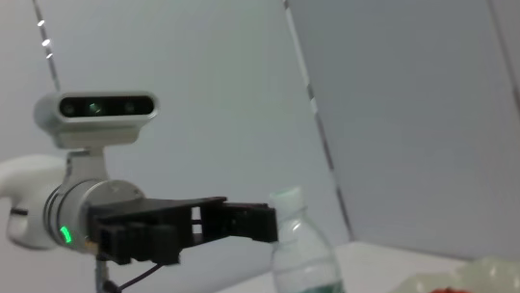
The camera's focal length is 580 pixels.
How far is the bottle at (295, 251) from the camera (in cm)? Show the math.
Actual span ≈ 5.2 cm
Endpoints: (272, 256), (330, 245)
Apparent span = √((330 - 272)² + (256 - 245)²) = 59 px
Distance from the camera = focal length · actual span / apparent span = 580 · 5.2 / 59 = 51.1 cm
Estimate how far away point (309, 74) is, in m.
1.014
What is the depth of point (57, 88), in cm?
87.2
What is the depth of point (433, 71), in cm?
74.7
